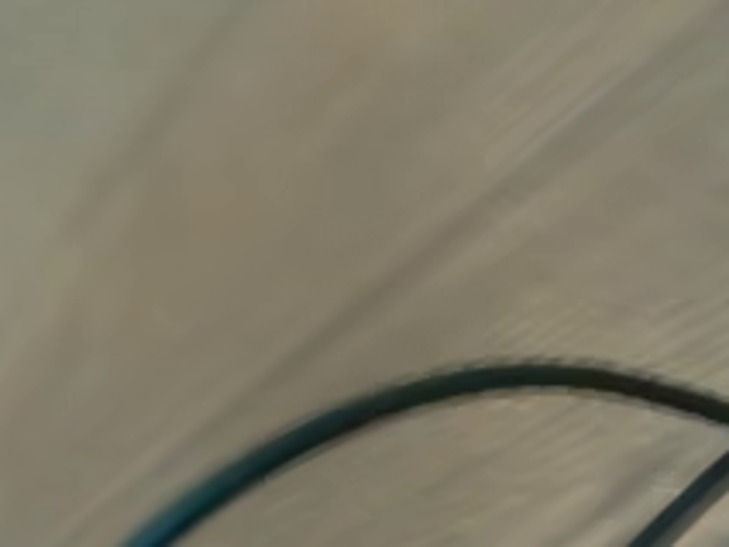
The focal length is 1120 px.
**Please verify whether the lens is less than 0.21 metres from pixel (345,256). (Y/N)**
N

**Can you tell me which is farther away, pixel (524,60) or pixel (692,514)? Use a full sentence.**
Measured from the camera, the farther of pixel (524,60) and pixel (692,514) is pixel (524,60).

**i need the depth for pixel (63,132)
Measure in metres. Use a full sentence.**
The distance from the camera to pixel (63,132) is 0.544 metres.

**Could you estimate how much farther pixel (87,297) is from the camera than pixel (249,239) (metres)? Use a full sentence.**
The depth gap between pixel (249,239) and the farther pixel (87,297) is 0.136 metres.

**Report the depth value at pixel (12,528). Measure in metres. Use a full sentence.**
The camera sees pixel (12,528) at a depth of 0.604 metres.

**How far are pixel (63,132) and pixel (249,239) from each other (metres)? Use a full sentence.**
A straight line from pixel (63,132) to pixel (249,239) would be 0.161 metres long.

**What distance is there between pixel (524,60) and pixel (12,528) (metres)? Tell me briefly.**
Straight-line distance, pixel (524,60) to pixel (12,528): 0.423 metres.

